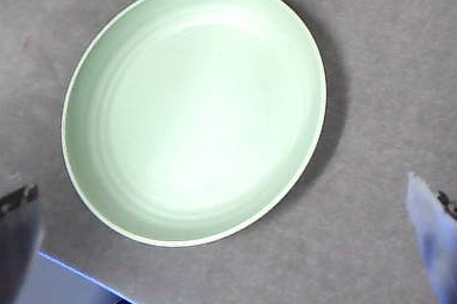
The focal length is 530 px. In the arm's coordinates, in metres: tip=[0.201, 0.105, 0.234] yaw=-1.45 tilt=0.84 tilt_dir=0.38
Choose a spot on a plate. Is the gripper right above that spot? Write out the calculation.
Plate: at (192, 108)
Spot straight below the gripper: (326, 287)
Offset right in the picture ≈ -0.088 m
Offset up in the picture ≈ 0.124 m
Picture right, in the arm's axes = (cos(yaw), sin(yaw)) = (cos(-1.45), sin(-1.45)) = (0.121, -0.993)
Picture up, in the arm's axes = (-sin(yaw), cos(yaw)) = (0.993, 0.121)
Move = offset right * picture right + offset up * picture up = -0.088 * (0.121, -0.993) + 0.124 * (0.993, 0.121) = (0.112, 0.102) m
Goal = tip + move = (0.201, 0.105) + (0.112, 0.102) = (0.313, 0.207) m
Distance to move = sqrt(0.112^2 + 0.102^2) = 0.151 m
Lined up (within 0.02 m)? 0.151 >= 0.02, so no
